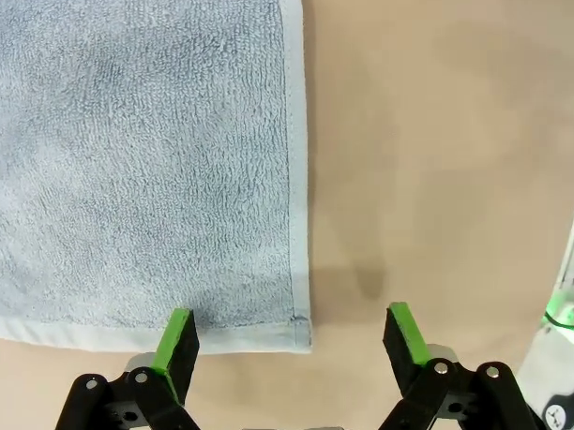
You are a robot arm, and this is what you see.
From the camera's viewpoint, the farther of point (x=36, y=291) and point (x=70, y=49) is point (x=36, y=291).
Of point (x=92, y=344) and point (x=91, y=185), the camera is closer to point (x=91, y=185).
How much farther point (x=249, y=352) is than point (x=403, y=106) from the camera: 1.4 inches.
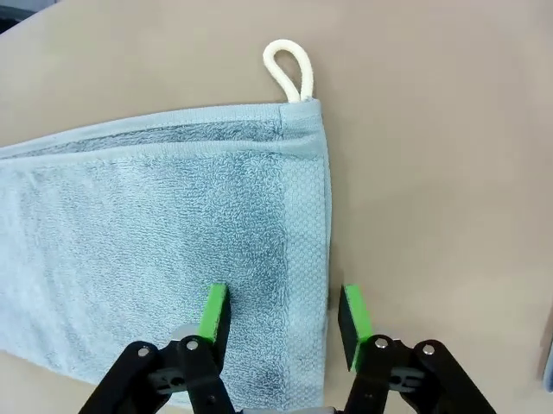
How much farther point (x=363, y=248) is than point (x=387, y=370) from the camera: 2.6 inches.
